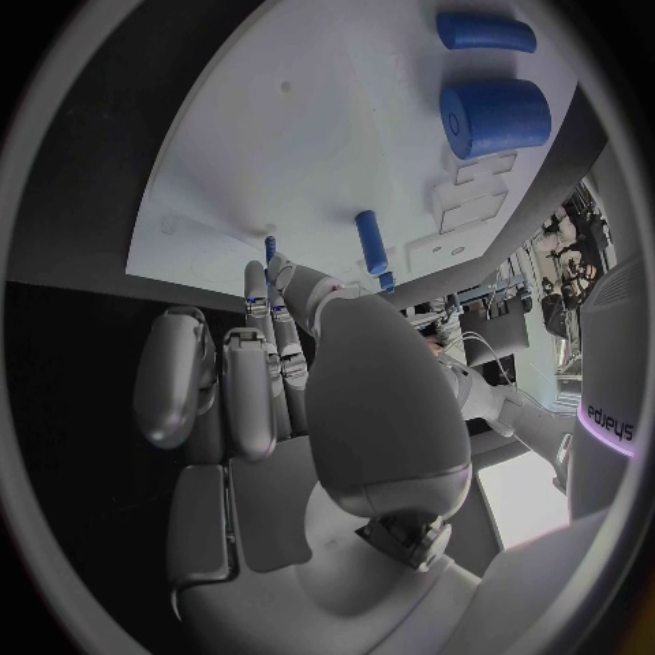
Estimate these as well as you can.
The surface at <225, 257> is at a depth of 165mm.
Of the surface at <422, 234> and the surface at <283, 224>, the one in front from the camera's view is the surface at <283, 224>.
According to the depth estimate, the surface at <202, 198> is 91mm from the camera.
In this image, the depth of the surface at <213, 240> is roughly 137mm.
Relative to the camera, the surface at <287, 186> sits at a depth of 106mm.
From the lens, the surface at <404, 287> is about 411mm away.
